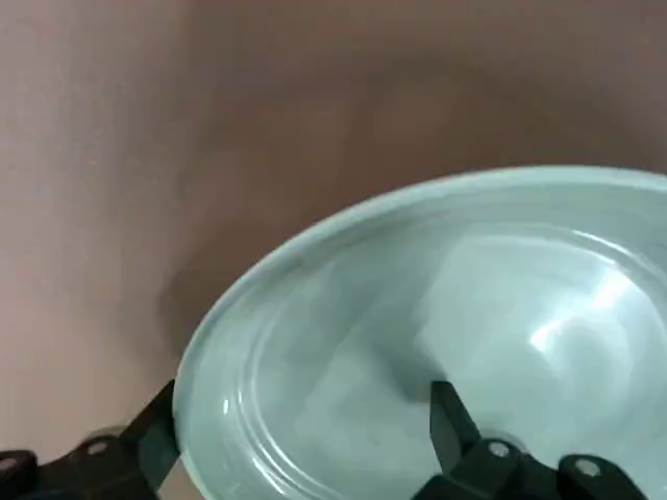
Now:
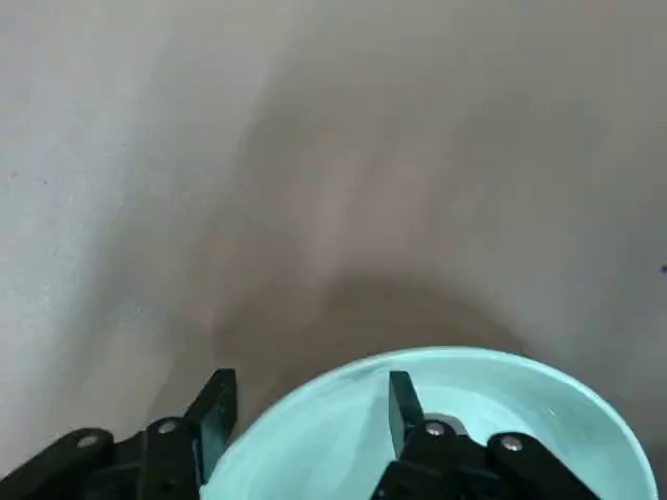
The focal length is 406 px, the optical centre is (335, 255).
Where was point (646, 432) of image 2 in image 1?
out of view
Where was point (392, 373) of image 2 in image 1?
on the gripper
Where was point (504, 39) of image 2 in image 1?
out of view
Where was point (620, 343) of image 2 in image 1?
out of view
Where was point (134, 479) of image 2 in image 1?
on the gripper
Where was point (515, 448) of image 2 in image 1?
on the gripper
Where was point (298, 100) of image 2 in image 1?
out of view
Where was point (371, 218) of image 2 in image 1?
out of view
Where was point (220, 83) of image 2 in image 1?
out of view
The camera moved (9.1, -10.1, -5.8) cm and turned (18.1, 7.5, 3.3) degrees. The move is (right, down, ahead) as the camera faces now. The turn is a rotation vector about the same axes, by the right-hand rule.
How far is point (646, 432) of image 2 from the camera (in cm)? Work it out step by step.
Match in image 1: out of view, so can't triangulate
Depth: about 19.0 cm
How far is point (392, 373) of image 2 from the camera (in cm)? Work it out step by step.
Match in image 1: it moves with the camera, so can't triangulate
Depth: about 14.1 cm
